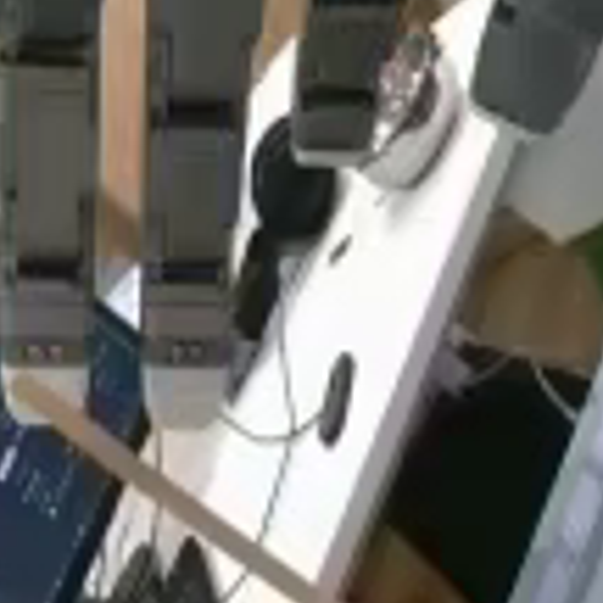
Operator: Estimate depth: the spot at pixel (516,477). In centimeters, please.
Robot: 82.2 centimeters.
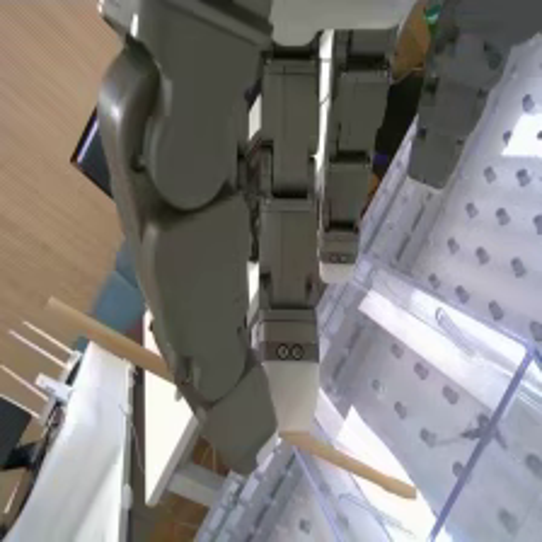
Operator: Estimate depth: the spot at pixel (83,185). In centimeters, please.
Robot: 229.9 centimeters.
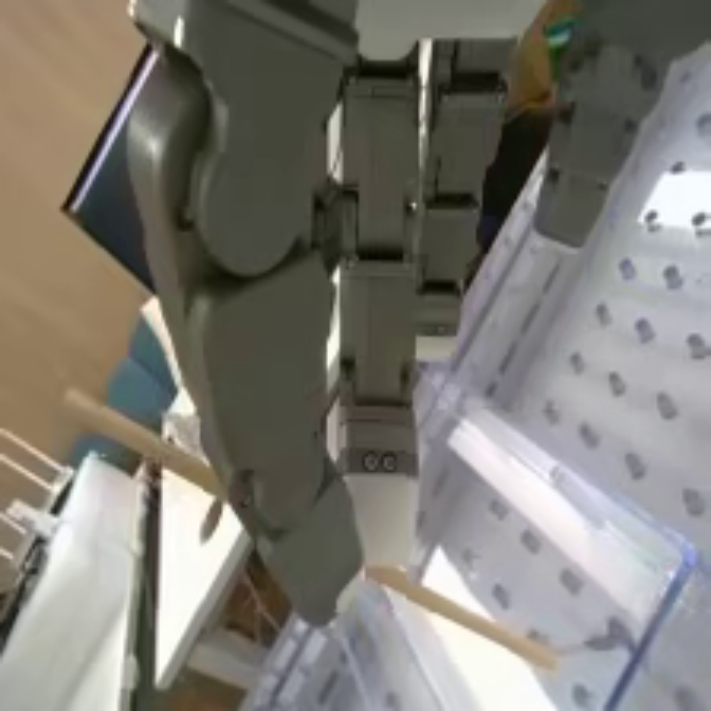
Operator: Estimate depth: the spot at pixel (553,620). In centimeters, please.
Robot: 17.4 centimeters.
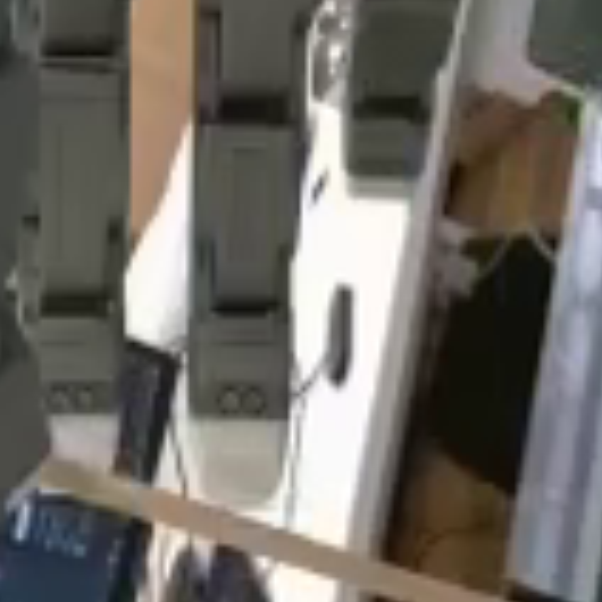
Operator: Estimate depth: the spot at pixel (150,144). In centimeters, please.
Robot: 240.5 centimeters.
